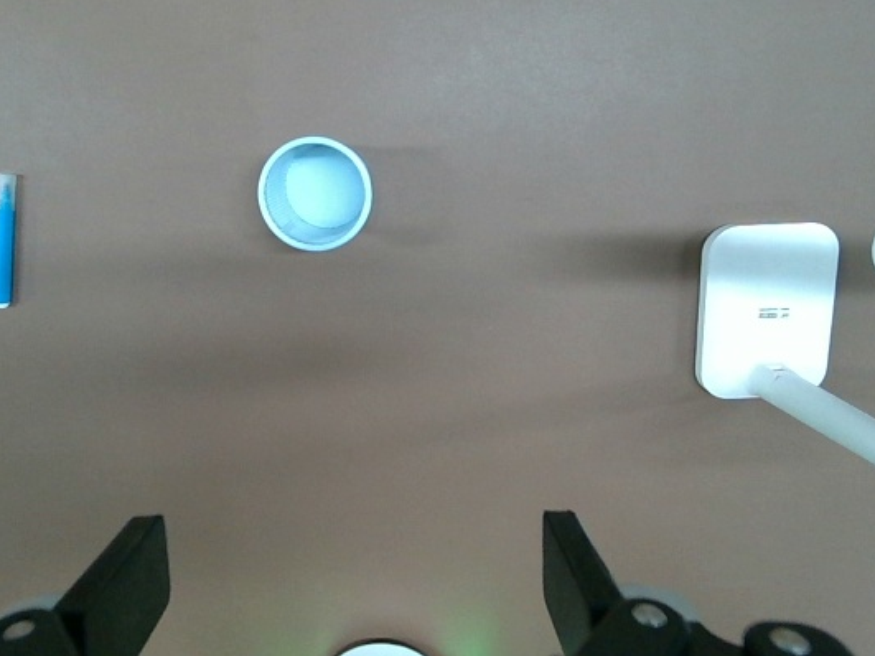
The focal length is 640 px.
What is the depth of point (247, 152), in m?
0.593
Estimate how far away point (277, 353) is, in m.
0.635
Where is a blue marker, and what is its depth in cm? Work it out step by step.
Position in the image: (7, 180)
Edges: (2, 307), (7, 174)
Apparent span = √((7 - 2)² + (307 - 174)²) = 133 px
Physical span ≈ 13.0 cm
Depth = focal length · physical span / apparent span = 640 · 13.0 / 133 = 62.6 cm
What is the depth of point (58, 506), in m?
0.681
